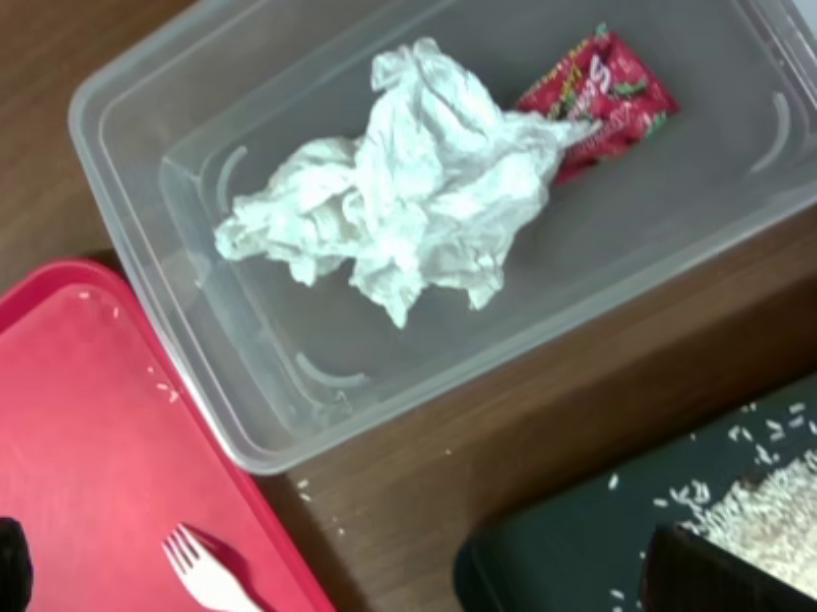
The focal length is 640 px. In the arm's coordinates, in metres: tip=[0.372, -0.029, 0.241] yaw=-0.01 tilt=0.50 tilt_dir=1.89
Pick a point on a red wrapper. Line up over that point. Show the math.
Red wrapper: at (601, 85)
Where the gripper would land: (419, 403)
Offset right in the picture ≈ 0.088 m
Offset up in the picture ≈ 0.157 m
Picture right, in the arm's axes = (cos(yaw), sin(yaw)) = (cos(-0.01), sin(-0.01)) = (1.000, -0.010)
Picture up, in the arm's axes = (-sin(yaw), cos(yaw)) = (0.010, 1.000)
Move = offset right × picture right + offset up × picture up = 0.088 × (1.000, -0.010) + 0.157 × (0.010, 1.000) = (0.090, 0.156) m
New position = tip + move = (0.372, -0.029) + (0.090, 0.156) = (0.462, 0.127) m
Distance to move = √(0.090² + 0.156²) = 0.180 m
Lined up before moving (within 0.02 m)? 0.180 ≥ 0.02, so no
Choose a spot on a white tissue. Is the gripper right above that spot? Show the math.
White tissue: at (408, 199)
Where the gripper would land: (419, 403)
Offset right in the picture ≈ -0.003 m
Offset up in the picture ≈ 0.100 m
Picture right, in the arm's axes = (cos(yaw), sin(yaw)) = (cos(-0.01), sin(-0.01)) = (1.000, -0.010)
Picture up, in the arm's axes = (-sin(yaw), cos(yaw)) = (0.010, 1.000)
Move = offset right × picture right + offset up × picture up = -0.003 × (1.000, -0.010) + 0.100 × (0.010, 1.000) = (-0.002, 0.100) m
New position = tip + move = (0.372, -0.029) + (-0.002, 0.100) = (0.370, 0.071) m
Distance to move = √((-0.002)² + 0.100²) = 0.100 m
Lined up (within 0.02 m)? 0.100 ≥ 0.02, so no
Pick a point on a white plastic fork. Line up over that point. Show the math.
White plastic fork: at (207, 577)
Where the gripper would land: (419, 403)
Offset right in the picture ≈ -0.117 m
Offset up in the picture ≈ -0.099 m
Picture right, in the arm's axes = (cos(yaw), sin(yaw)) = (cos(-0.01), sin(-0.01)) = (1.000, -0.010)
Picture up, in the arm's axes = (-sin(yaw), cos(yaw)) = (0.010, 1.000)
Move = offset right × picture right + offset up × picture up = -0.117 × (1.000, -0.010) + (-0.099) × (0.010, 1.000) = (-0.118, -0.098) m
New position = tip + move = (0.372, -0.029) + (-0.118, -0.098) = (0.254, -0.127) m
Distance to move = √((-0.118)² + (-0.098)²) = 0.153 m
Lined up before moving (within 0.02 m)? 0.153 ≥ 0.02, so no
